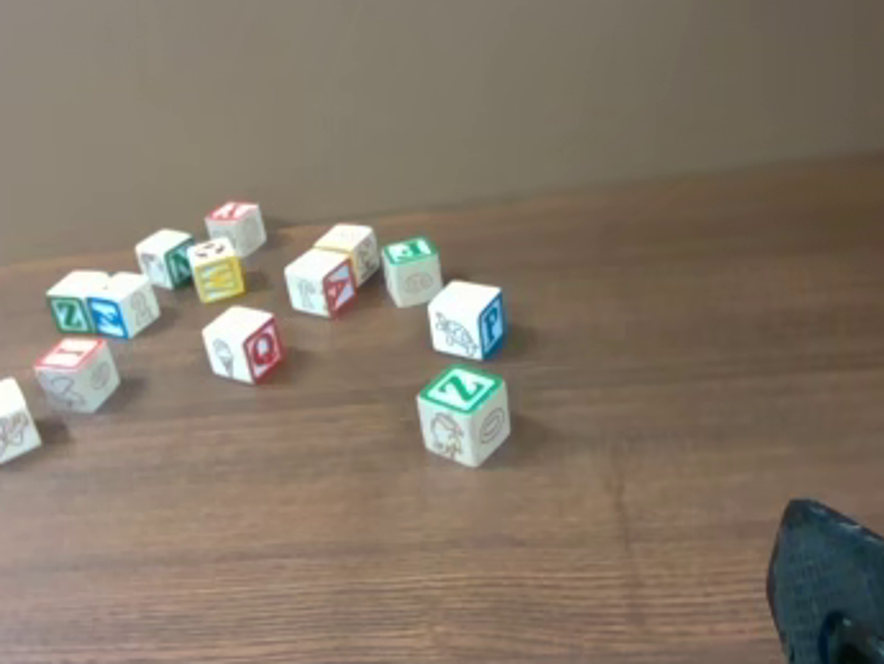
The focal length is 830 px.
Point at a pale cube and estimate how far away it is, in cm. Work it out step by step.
Position in the image: (239, 337)
Opposite edges: (233, 307), (253, 382)
Apparent size = sqrt((253 - 233)^2 + (382 - 307)^2) = 78 px
True size: about 4.3 cm
Depth = focal length * true size / apparent size = 830 * 4.3 / 78 = 45.8 cm
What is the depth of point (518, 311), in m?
0.485
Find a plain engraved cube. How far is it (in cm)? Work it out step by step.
Position in the image: (462, 398)
Opposite edges: (465, 367), (465, 465)
Apparent size = 465 - 367 = 98 px
True size: about 4.4 cm
Depth = focal length * true size / apparent size = 830 * 4.4 / 98 = 37.3 cm
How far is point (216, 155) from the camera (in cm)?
63.2
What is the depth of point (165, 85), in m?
0.610
